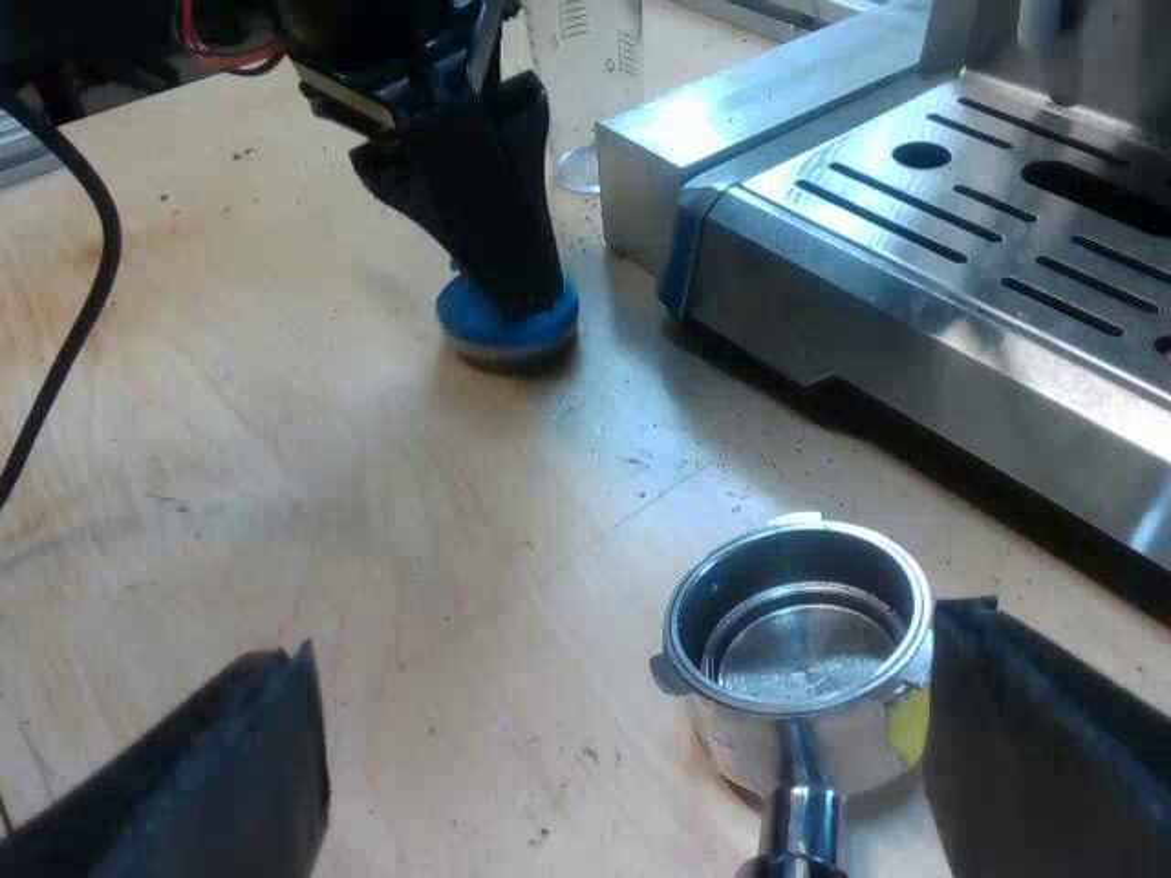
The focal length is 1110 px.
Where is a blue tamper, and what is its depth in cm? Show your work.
Pixel: (509, 328)
Edges: (439, 322), (576, 324)
Size in the image = √((576 - 439)² + (324 - 322)²) = 137 px
True size ≈ 4.7 cm
Distance = focal length × true size / size in the image = 1110 × 4.7 / 137 = 38.1 cm
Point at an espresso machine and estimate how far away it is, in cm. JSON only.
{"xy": [952, 240], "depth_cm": 32.8}
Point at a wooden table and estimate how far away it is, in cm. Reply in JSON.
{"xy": [365, 549], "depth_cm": 33.2}
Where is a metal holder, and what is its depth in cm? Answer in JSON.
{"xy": [798, 644], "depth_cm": 27.2}
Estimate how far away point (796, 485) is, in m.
0.337
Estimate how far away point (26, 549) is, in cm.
34.3
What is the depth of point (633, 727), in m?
0.278
